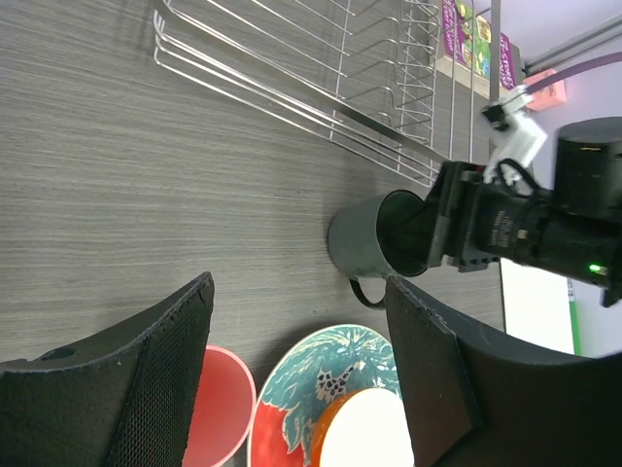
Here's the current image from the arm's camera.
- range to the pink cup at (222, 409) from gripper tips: 168 mm
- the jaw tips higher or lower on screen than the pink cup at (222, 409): higher
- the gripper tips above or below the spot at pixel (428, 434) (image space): above
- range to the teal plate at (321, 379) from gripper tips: 280 mm
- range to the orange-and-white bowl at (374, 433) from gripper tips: 274 mm
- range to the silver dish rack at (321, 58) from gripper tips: 398 mm
